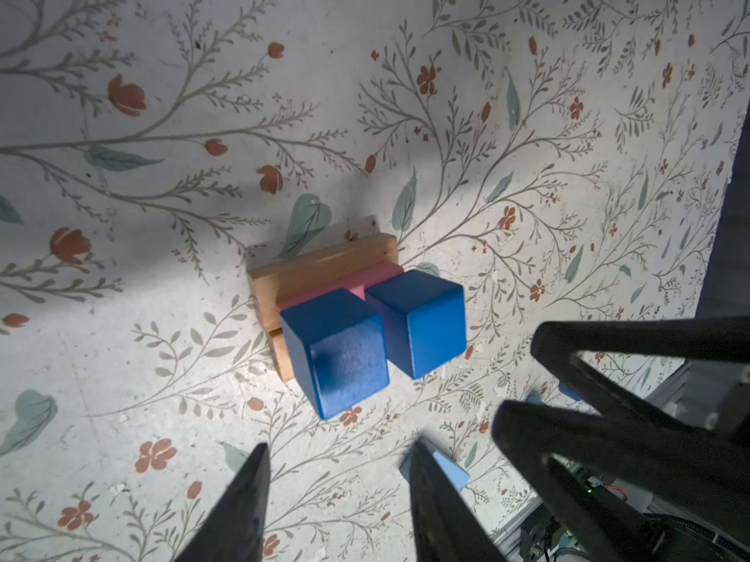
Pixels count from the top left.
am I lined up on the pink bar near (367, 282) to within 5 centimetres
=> yes
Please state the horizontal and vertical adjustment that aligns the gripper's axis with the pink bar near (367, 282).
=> right by 1.5 centimetres, up by 2.3 centimetres
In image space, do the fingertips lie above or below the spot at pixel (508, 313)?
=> below
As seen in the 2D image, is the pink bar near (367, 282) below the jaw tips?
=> no
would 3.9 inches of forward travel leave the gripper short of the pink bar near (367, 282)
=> no
